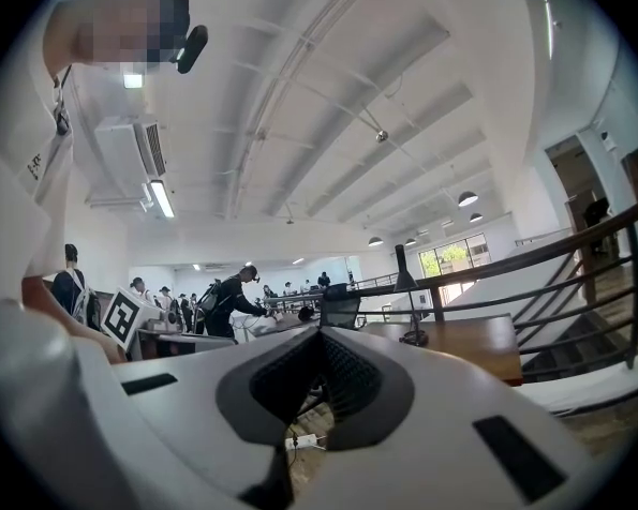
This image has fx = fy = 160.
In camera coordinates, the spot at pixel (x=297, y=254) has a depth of 211.3 inches.
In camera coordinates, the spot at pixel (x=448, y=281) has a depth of 35.0 inches.
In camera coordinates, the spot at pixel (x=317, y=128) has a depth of 96.9 inches.
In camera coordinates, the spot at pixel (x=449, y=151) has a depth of 123.5 inches.
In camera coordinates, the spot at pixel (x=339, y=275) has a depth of 246.5 inches.
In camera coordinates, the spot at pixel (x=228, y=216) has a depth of 166.2 inches.
